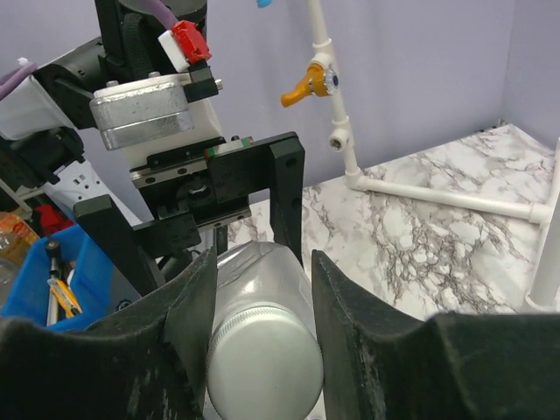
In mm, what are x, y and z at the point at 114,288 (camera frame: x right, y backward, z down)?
(-375, -757, 169)

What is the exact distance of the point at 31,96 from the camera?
0.311 metres

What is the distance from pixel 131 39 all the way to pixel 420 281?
20.82 inches

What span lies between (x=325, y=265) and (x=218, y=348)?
0.144 ft

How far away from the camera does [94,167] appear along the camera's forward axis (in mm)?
768

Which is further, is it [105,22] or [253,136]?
[253,136]

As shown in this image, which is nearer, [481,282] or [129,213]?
[481,282]

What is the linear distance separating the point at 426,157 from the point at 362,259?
1.065 ft

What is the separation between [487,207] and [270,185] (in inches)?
21.01

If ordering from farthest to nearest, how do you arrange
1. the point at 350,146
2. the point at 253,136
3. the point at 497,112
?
1. the point at 497,112
2. the point at 253,136
3. the point at 350,146

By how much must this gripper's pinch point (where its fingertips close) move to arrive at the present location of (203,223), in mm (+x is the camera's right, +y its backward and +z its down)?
(-57, -123, -11)

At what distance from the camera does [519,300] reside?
19.53 inches

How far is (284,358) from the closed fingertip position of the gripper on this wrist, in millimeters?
54

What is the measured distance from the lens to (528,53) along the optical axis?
68.5cm

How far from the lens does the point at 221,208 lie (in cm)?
27.4

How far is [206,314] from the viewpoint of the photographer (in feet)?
0.336

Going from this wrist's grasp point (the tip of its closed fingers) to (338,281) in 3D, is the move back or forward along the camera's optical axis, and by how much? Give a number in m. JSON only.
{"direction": "back", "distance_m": 0.047}

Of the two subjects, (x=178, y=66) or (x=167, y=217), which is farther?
(x=167, y=217)

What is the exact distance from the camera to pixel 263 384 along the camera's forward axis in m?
0.100

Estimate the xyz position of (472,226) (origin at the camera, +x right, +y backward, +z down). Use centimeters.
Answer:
(34.4, -61.5, 2.5)

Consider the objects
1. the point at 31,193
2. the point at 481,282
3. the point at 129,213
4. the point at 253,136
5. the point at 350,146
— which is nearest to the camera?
the point at 481,282

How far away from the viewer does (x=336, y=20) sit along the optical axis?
0.647m

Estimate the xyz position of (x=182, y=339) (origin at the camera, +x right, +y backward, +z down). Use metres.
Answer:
(-0.023, -0.079, 0.029)

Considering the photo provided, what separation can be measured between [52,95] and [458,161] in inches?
29.31

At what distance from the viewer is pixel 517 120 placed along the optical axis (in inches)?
30.65

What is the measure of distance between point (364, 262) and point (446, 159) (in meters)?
0.331

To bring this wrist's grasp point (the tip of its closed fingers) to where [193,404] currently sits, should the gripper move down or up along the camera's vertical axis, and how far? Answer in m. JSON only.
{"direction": "down", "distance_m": 0.030}
